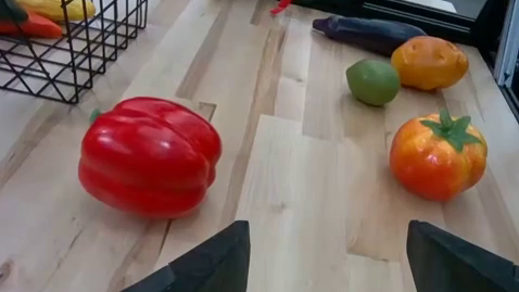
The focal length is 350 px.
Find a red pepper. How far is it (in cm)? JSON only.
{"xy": [149, 153], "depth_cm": 21.0}
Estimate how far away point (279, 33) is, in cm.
47.7
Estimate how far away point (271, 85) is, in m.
0.394
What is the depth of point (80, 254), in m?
0.228
